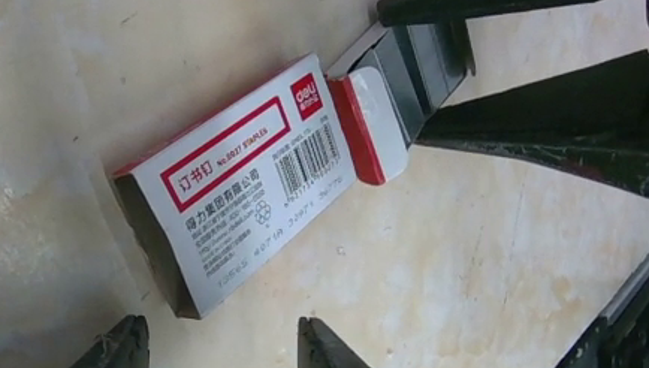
Please compute the straight-line distance between point (x=153, y=353) and point (x=338, y=281). [centimeters] Just the number.
7.6
camera to point (x=444, y=316) distance pls
[centimeters] Just the number.
26.7
Which lies at the greater depth: point (x=586, y=329) or point (x=153, y=353)?
point (x=586, y=329)
For point (x=338, y=281) and point (x=71, y=130), which is farther from the camera?
point (x=338, y=281)
In the actual world, point (x=586, y=329) is how far from point (x=625, y=112), in centimeters? Just the number.
25.4
I want to know how far point (x=625, y=112) is from the camera. [centimeters] Just the number.
20.1
